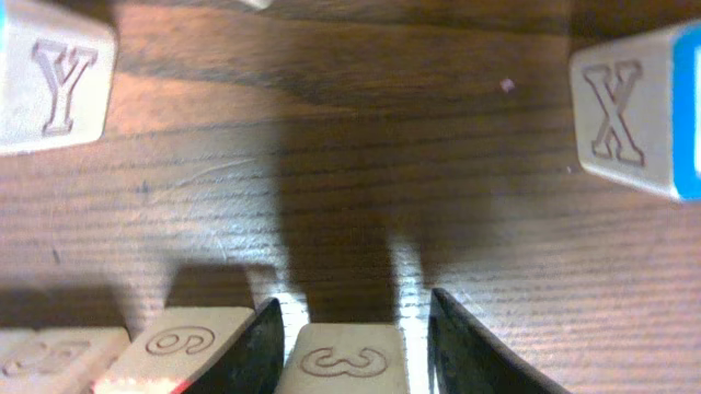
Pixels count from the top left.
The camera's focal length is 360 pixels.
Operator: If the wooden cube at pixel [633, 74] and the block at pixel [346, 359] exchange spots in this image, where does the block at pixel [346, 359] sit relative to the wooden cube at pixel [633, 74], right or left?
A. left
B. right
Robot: B. right
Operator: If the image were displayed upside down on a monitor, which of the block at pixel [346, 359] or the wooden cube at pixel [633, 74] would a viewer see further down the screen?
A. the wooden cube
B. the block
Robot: A. the wooden cube
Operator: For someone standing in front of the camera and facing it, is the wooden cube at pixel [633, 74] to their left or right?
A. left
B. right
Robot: A. left
